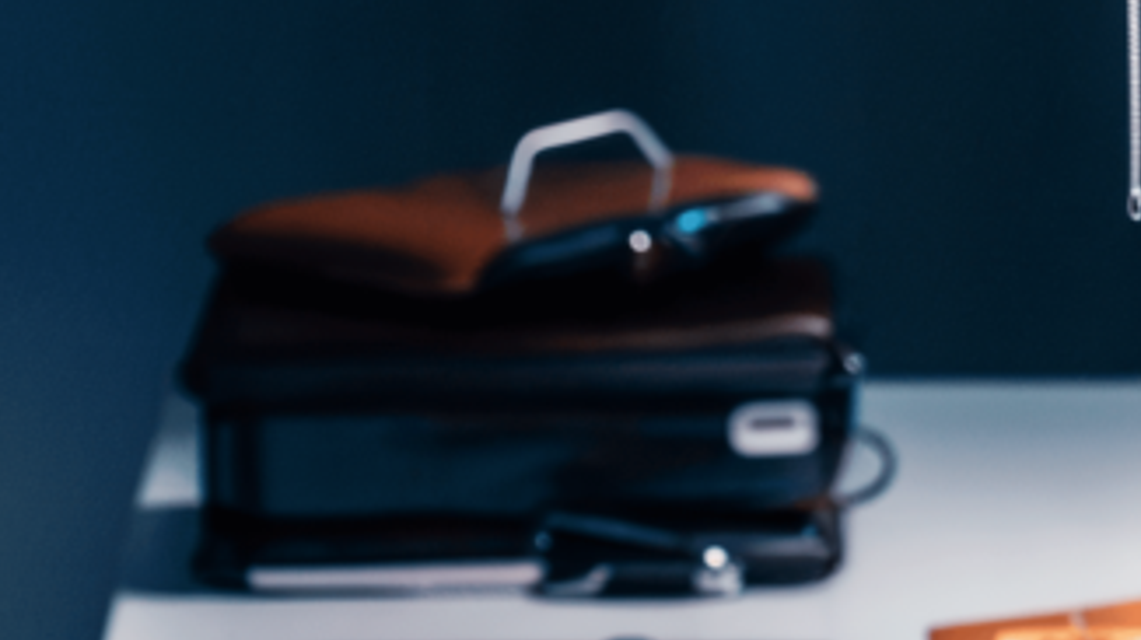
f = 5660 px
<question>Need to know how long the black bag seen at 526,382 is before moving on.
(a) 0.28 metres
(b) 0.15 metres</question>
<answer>(a) 0.28 metres</answer>
